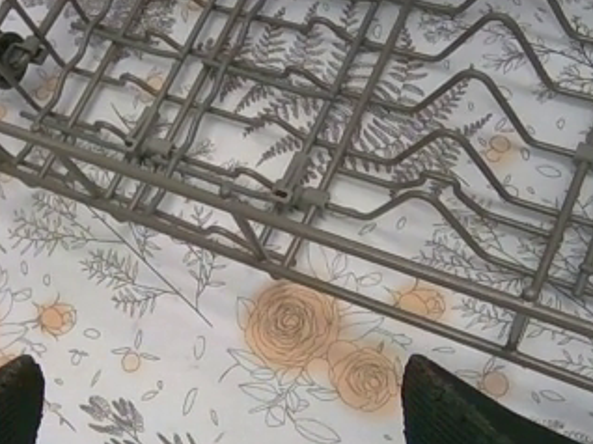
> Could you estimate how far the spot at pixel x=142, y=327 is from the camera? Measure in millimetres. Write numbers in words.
three hundred thirty-eight millimetres
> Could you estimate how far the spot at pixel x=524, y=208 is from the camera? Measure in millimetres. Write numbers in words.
three hundred twenty-eight millimetres
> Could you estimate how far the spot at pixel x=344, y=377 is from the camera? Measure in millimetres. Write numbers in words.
three hundred fourteen millimetres
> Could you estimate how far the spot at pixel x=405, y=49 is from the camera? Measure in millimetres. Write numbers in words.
three hundred sixty-five millimetres
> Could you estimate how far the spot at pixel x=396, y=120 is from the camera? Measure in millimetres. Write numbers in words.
three hundred fifty-six millimetres
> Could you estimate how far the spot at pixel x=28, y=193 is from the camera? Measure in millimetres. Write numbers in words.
three hundred seventy-eight millimetres
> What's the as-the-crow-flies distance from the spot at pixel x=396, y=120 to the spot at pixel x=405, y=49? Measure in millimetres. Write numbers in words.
thirty-seven millimetres
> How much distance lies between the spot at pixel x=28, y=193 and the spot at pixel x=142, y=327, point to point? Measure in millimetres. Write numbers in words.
one hundred three millimetres
